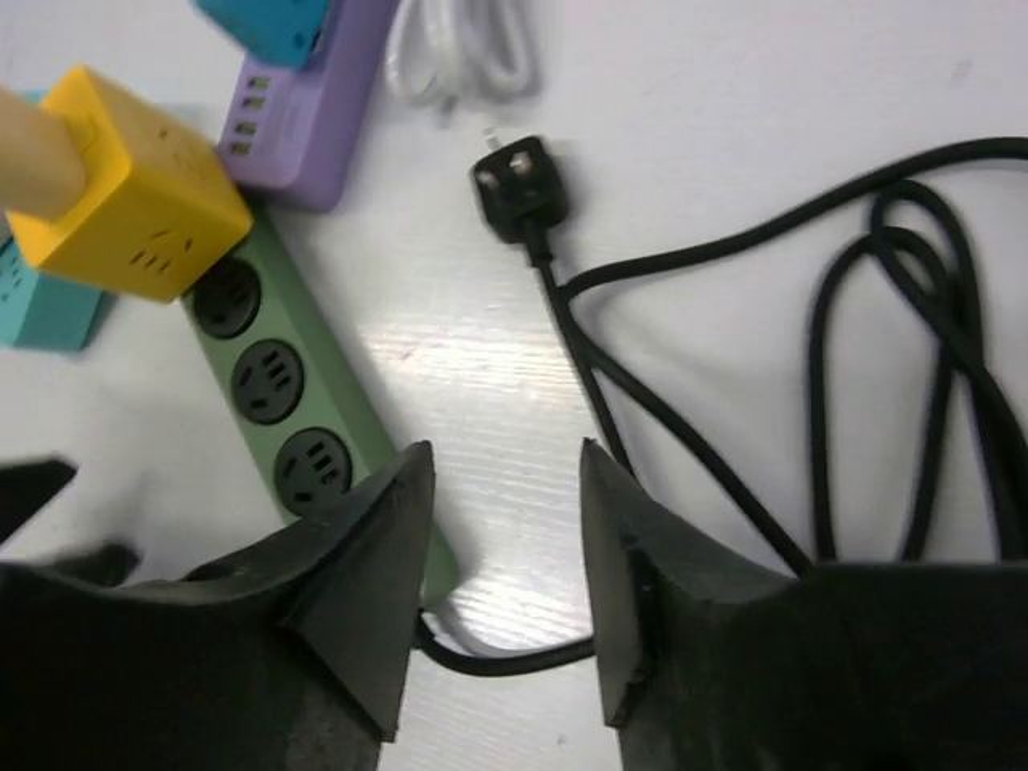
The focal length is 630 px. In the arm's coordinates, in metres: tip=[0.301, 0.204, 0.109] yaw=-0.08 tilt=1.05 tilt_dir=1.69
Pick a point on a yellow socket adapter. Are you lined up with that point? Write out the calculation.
Yellow socket adapter: at (158, 212)
Spot straight below the gripper: (602, 464)
Offset right in the image ≈ -0.153 m
Offset up in the image ≈ 0.094 m
Image right, in the arm's axes = (cos(yaw), sin(yaw)) = (cos(-0.08), sin(-0.08)) = (0.997, -0.080)
Image up, in the arm's axes = (-sin(yaw), cos(yaw)) = (0.080, 0.997)
Move = offset right × image right + offset up × image up = -0.153 × (0.997, -0.080) + 0.094 × (0.080, 0.997) = (-0.145, 0.106) m
New position = tip + move = (0.301, 0.204) + (-0.145, 0.106) = (0.156, 0.310) m
Distance to move = √((-0.145)² + 0.106²) = 0.180 m
Lined up (within 0.02 m)? 0.180 ≥ 0.02, so no
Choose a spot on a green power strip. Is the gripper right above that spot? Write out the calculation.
Green power strip: at (312, 429)
Spot straight below the gripper: (602, 464)
Offset right in the image ≈ -0.110 m
Offset up in the image ≈ 0.013 m
Image right, in the arm's axes = (cos(yaw), sin(yaw)) = (cos(-0.08), sin(-0.08)) = (0.997, -0.080)
Image up, in the arm's axes = (-sin(yaw), cos(yaw)) = (0.080, 0.997)
Move = offset right × image right + offset up × image up = -0.110 × (0.997, -0.080) + 0.013 × (0.080, 0.997) = (-0.109, 0.022) m
New position = tip + move = (0.301, 0.204) + (-0.109, 0.022) = (0.192, 0.226) m
Distance to move = √((-0.109)² + 0.022²) = 0.111 m
Lined up (within 0.02 m)? 0.111 ≥ 0.02, so no
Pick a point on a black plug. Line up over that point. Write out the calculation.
Black plug: at (522, 193)
Spot straight below the gripper: (602, 464)
Offset right in the image ≈ -0.024 m
Offset up in the image ≈ 0.103 m
Image right, in the arm's axes = (cos(yaw), sin(yaw)) = (cos(-0.08), sin(-0.08)) = (0.997, -0.080)
Image up, in the arm's axes = (-sin(yaw), cos(yaw)) = (0.080, 0.997)
Move = offset right × image right + offset up × image up = -0.024 × (0.997, -0.080) + 0.103 × (0.080, 0.997) = (-0.016, 0.105) m
New position = tip + move = (0.301, 0.204) + (-0.016, 0.105) = (0.285, 0.309) m
Distance to move = √((-0.016)² + 0.105²) = 0.106 m
Lined up before the move (within 0.02 m)? 0.106 ≥ 0.02, so no
